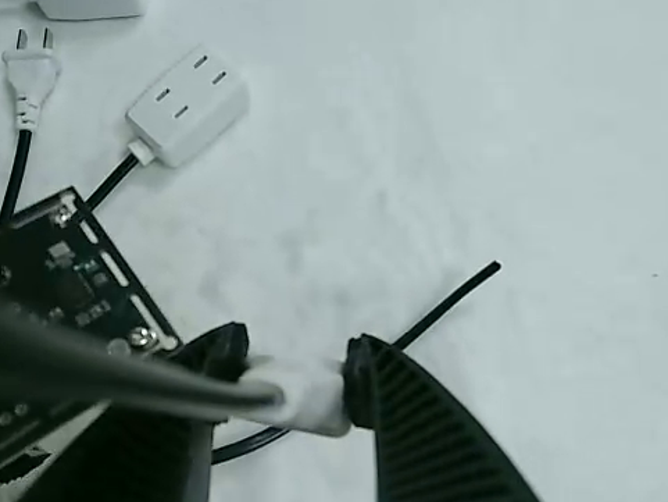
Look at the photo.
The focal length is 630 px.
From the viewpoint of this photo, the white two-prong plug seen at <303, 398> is 124 mm away.
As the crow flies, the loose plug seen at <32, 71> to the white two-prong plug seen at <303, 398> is 226 mm.
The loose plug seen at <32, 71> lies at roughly 275 mm from the camera.
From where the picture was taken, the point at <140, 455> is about 94 mm away.
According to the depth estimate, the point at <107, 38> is 295 mm from the camera.
